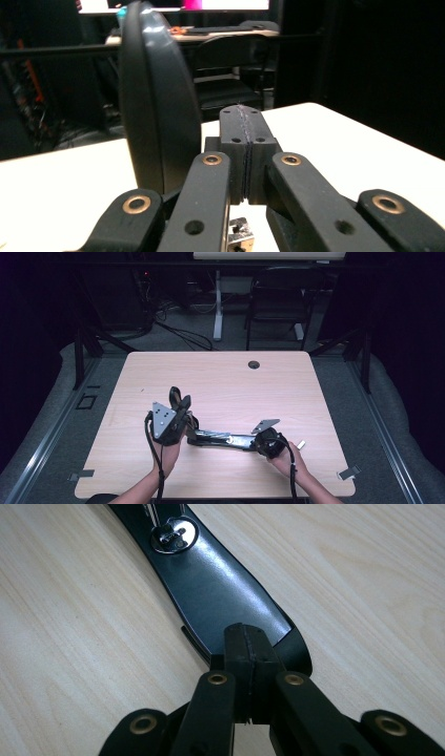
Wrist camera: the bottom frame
- What's the camera's distance to the metal stud seen at (173, 535)?
- Approximately 132 millimetres.
- From the camera, how far is the spot at (263, 699)?
- 78 millimetres.
- Is distance camera to the spot at (290, 643) smaller than 50 millimetres?
- No
